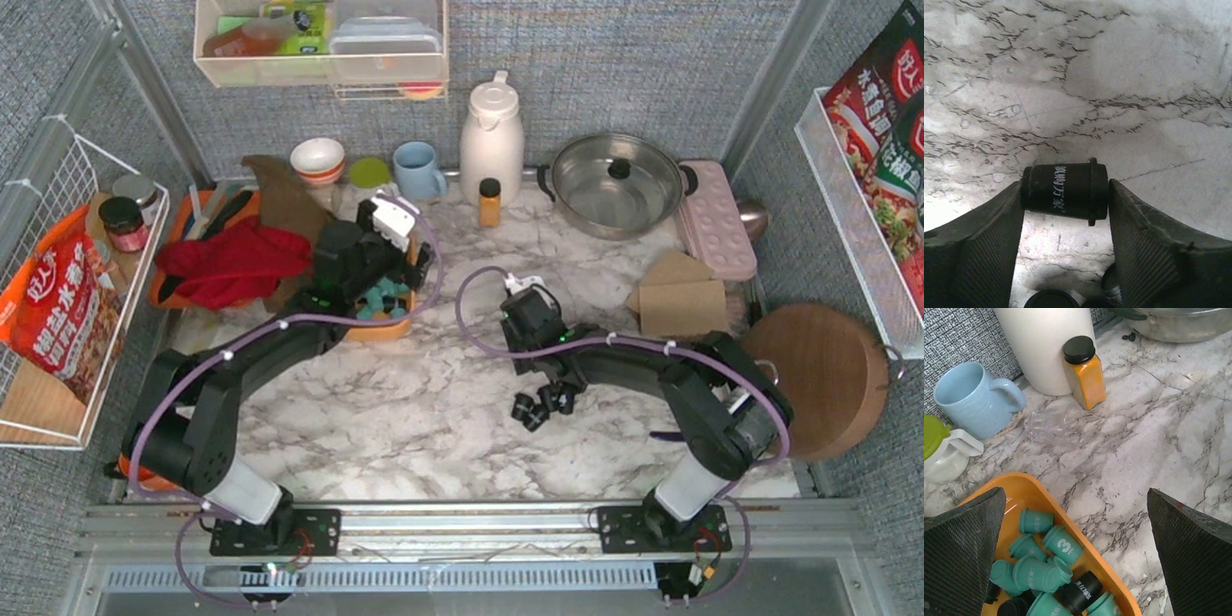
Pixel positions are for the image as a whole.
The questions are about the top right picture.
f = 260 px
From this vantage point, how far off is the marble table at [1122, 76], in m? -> 0.153
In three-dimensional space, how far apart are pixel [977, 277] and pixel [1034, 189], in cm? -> 5.9
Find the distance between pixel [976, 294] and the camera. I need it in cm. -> 7.5
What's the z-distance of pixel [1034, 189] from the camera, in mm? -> 131
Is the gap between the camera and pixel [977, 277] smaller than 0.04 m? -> Nope.
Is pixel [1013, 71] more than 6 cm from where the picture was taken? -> Yep.
